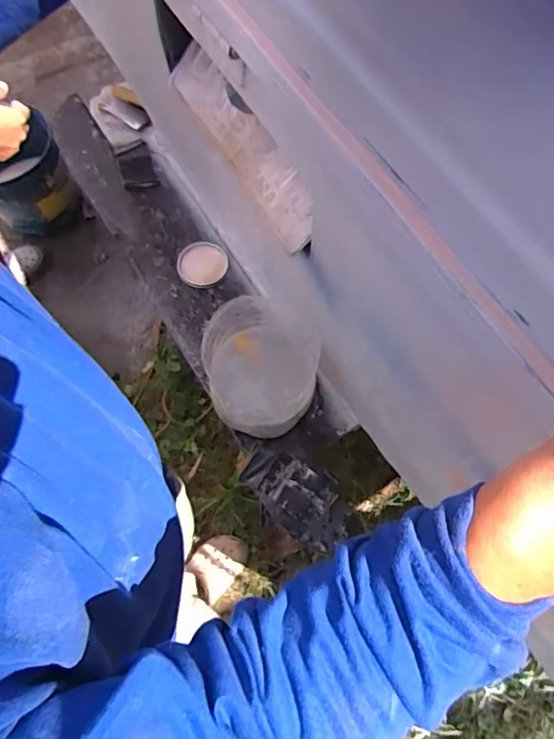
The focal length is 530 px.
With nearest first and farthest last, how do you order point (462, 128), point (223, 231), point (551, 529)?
point (551, 529) → point (462, 128) → point (223, 231)

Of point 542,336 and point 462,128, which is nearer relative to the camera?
point 462,128

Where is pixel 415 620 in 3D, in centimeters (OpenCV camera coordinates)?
(6.6, 11.7, 25.8)

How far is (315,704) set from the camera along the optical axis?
268mm

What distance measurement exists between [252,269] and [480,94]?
2.424 feet

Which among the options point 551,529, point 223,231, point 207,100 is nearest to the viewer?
point 551,529

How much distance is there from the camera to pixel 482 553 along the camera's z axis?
25.3 cm

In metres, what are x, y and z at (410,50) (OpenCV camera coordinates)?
(0.085, -0.204, 0.320)

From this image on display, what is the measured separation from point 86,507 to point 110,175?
2.958 ft

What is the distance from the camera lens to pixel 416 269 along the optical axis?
1.462 feet

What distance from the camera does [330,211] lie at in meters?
0.58

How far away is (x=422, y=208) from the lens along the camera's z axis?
1.365 feet

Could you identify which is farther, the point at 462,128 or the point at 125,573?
the point at 125,573

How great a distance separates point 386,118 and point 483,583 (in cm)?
32.5

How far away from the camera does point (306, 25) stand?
0.41 meters

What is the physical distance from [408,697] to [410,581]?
54mm

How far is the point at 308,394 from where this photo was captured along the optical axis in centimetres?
82.8

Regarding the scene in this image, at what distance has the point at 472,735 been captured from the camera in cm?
121.4

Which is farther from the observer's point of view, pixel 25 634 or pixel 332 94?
pixel 332 94

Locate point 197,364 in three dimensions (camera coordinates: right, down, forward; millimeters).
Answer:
(-140, -13, 973)

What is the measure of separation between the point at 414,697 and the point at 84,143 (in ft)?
3.81

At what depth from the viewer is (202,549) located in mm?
1421

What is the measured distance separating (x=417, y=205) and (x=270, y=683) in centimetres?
34.0
